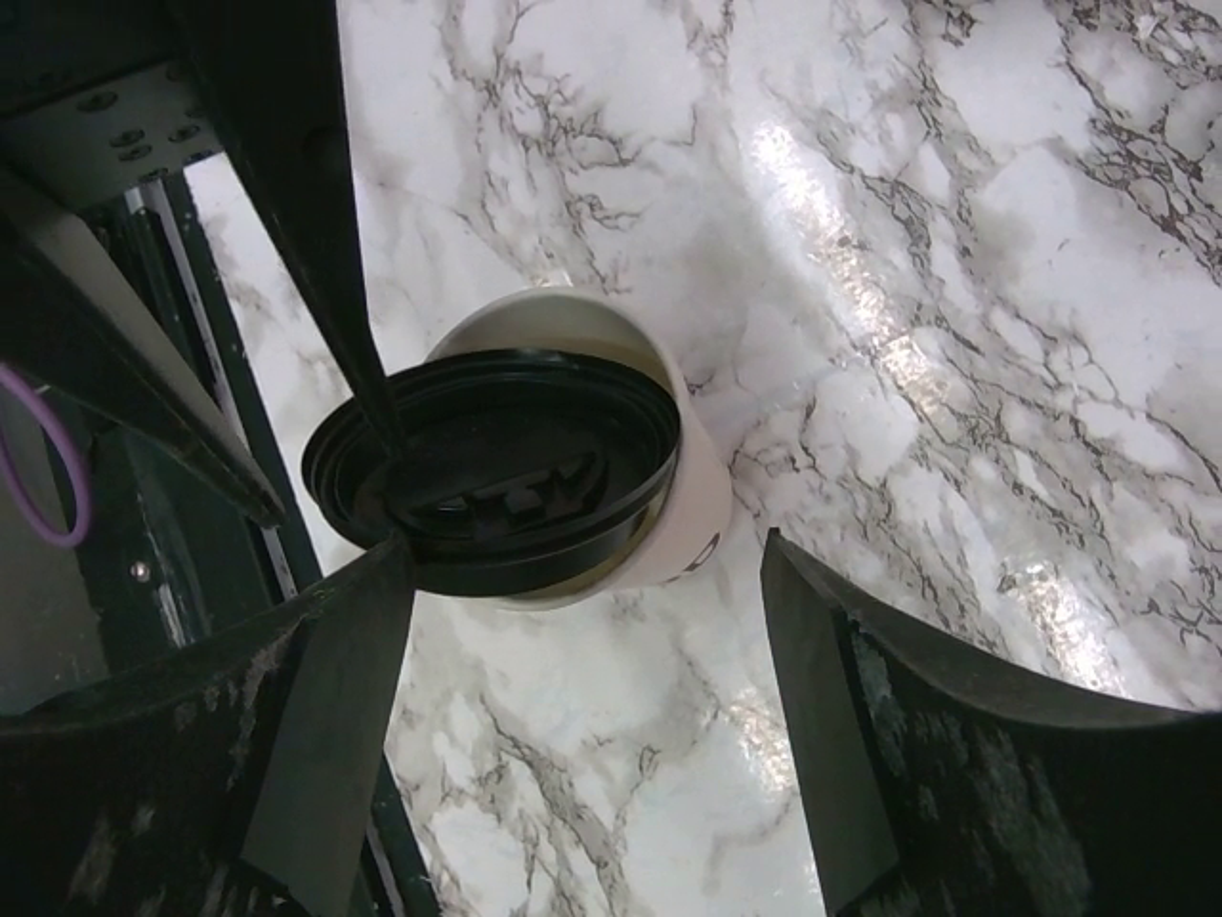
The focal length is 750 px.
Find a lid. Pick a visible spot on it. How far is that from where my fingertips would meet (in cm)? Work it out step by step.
Where the fingertips would meet: pixel (585, 561), depth ~ 14.9 cm
Lid: pixel (541, 453), depth ~ 19.6 cm
Ahead = object depth - fingertip depth = 19.6 - 14.9 = 4.7 cm
Right of the fingertips ~ -1.3 cm
Down from the fingertips ~ -2.2 cm
Total distance = sqrt(ahead**2 + right**2 + down**2) = sqrt(4.7**2 + (-1.3)**2 + (-2.2)**2) = 5.3 cm
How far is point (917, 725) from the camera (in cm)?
7.5
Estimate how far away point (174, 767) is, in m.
0.07
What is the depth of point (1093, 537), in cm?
25.0
